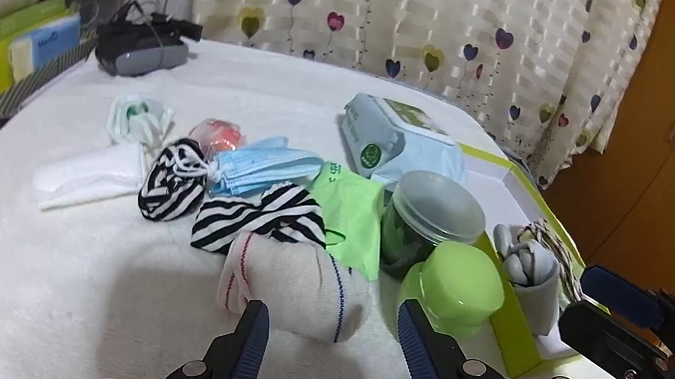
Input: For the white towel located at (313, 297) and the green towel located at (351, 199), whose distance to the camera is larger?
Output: Farther: the green towel
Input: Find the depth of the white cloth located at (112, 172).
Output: The white cloth located at (112, 172) sits about 0.194 m away.
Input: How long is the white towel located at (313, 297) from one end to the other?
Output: My estimate is 0.079 m.
